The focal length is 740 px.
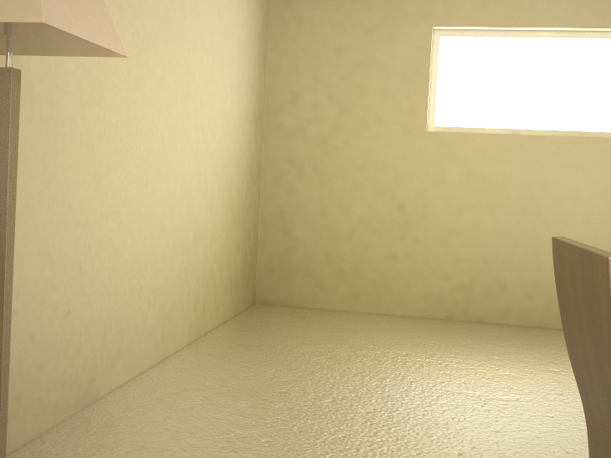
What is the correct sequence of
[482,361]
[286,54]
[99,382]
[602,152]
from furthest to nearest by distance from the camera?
[286,54] > [602,152] > [482,361] > [99,382]

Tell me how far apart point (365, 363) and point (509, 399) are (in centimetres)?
93

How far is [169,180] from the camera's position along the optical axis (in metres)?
4.21

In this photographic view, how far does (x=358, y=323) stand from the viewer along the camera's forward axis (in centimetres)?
575

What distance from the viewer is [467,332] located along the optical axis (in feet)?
18.5

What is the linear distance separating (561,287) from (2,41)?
75.8 inches

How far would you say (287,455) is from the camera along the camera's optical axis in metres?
2.94

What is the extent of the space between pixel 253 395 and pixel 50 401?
1.04m

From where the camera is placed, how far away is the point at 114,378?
12.0 ft

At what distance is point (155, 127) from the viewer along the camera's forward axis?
3.97 meters

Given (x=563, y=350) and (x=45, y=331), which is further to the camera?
(x=563, y=350)

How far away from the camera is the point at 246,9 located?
219 inches

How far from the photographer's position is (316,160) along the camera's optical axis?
20.4 feet

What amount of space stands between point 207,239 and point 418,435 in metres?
2.23

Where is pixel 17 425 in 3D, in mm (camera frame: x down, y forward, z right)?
(751, 2828, -1098)

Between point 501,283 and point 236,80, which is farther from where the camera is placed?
point 501,283

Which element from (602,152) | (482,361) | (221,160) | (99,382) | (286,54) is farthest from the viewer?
(286,54)

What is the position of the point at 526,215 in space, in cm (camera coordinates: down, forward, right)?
(-11, 593, 177)

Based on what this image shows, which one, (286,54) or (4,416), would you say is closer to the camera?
(4,416)

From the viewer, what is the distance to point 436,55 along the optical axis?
239 inches

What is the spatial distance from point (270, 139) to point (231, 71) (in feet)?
3.65

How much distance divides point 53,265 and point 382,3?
13.1 ft

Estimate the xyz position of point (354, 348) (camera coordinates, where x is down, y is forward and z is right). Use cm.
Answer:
(79, 488, 32)
